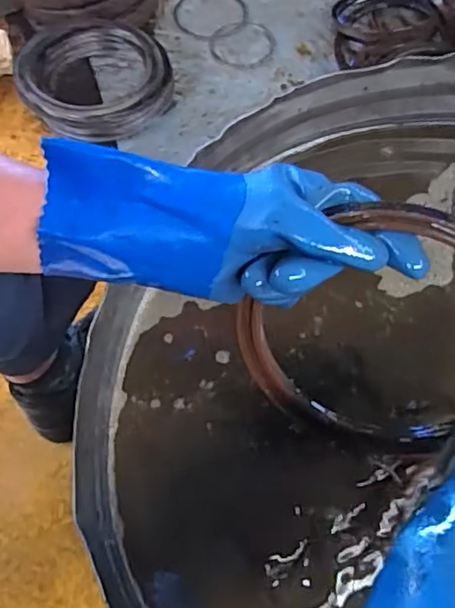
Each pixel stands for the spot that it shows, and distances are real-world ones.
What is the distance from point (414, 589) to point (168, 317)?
0.297 metres

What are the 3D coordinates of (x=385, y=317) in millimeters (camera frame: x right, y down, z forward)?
(128, 9, 493)

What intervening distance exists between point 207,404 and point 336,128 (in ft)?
0.928

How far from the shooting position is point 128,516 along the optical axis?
0.454 meters

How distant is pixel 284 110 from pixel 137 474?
0.315 metres

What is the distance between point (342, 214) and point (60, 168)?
0.528 feet

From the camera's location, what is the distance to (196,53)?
3.243ft

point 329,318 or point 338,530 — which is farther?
point 329,318

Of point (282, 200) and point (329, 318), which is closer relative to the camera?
point (282, 200)

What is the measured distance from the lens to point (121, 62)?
0.966 m

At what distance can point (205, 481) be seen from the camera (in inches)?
18.11

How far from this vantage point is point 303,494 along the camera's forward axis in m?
0.447

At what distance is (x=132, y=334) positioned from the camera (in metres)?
0.502

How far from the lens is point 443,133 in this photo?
1.917 feet

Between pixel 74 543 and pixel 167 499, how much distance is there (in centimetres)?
33.6

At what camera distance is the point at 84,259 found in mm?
352

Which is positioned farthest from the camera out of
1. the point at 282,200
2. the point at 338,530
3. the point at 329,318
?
the point at 329,318

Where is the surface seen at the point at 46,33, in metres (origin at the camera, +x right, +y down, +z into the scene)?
(-0.282, -0.424, 0.924)

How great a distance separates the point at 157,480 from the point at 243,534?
0.239 feet

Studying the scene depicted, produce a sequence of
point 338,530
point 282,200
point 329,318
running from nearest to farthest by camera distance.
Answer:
point 282,200 → point 338,530 → point 329,318

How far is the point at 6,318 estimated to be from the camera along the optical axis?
1.556 ft

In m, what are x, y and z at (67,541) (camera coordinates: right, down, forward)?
(-0.185, 0.270, 0.738)
